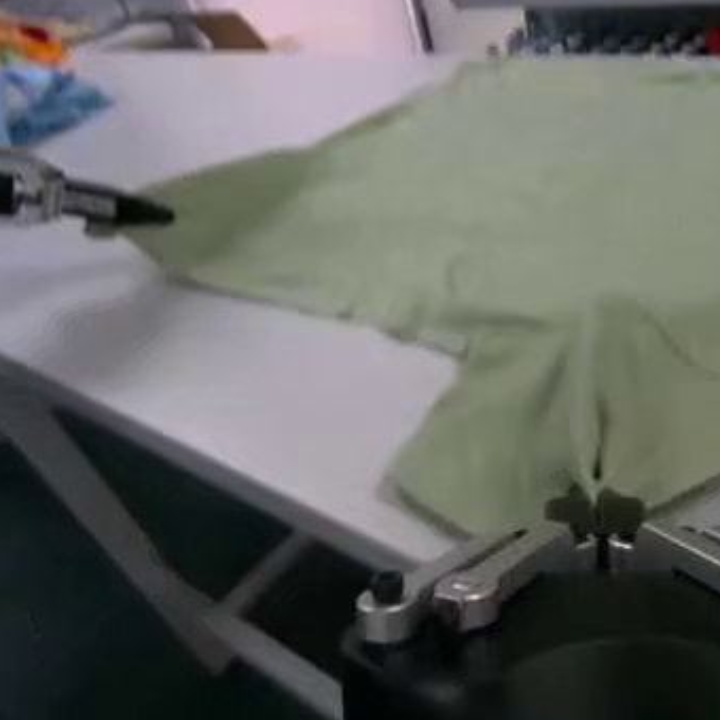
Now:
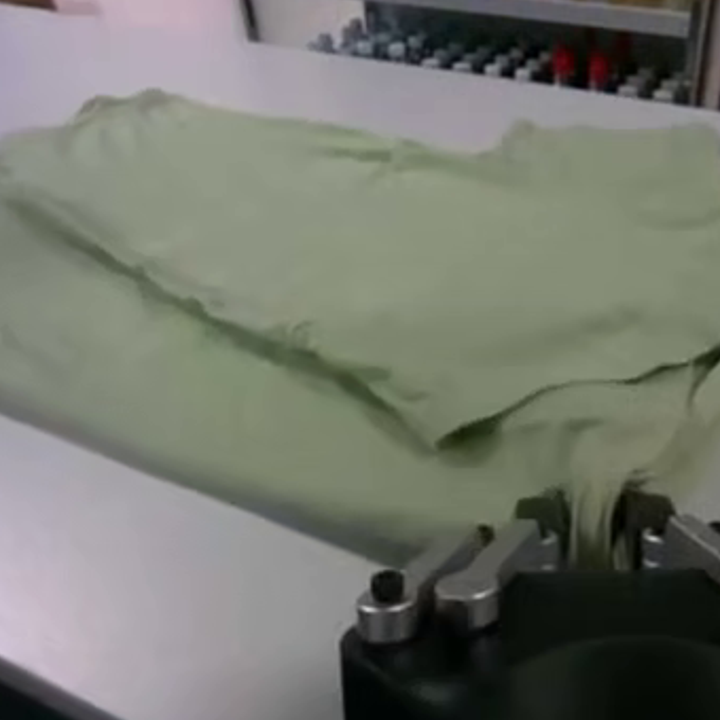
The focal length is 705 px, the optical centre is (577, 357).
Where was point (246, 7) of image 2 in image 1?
[424, 31]
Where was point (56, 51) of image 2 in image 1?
[283, 82]
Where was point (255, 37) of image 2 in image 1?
[433, 54]
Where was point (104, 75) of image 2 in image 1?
[321, 96]
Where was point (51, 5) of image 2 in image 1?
[265, 50]
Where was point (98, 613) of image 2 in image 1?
[358, 493]
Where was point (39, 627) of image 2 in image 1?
[319, 502]
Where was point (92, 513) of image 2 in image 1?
[346, 424]
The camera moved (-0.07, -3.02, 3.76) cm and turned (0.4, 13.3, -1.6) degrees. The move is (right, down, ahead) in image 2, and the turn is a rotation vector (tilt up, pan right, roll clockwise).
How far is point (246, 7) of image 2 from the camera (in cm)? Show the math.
Match in image 1: (424, 31)
Lens distortion: small
Without the rotation = (424, 31) rotated by (-0.4, -13.3, 1.6) degrees = (251, 4)
Disparity in x = 251 - 246 = 5 px, too small to triangulate
Depth by eye ≈ 143.7 cm
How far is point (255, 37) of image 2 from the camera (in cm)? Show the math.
Match in image 1: (433, 54)
Lens distortion: small
Without the rotation = (433, 54) rotated by (-0.4, -13.3, 1.6) degrees = (261, 30)
Disparity in y = 30 - 37 = -7 px, too small to triangulate
Depth by eye ≈ 147.6 cm
